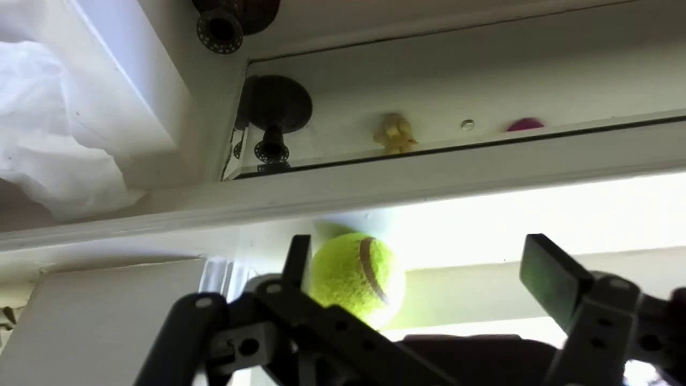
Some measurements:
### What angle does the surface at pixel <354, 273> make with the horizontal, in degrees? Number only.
69

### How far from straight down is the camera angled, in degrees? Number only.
48

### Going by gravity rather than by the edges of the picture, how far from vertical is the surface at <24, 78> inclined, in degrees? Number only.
45

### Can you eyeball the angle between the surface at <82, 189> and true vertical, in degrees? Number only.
69

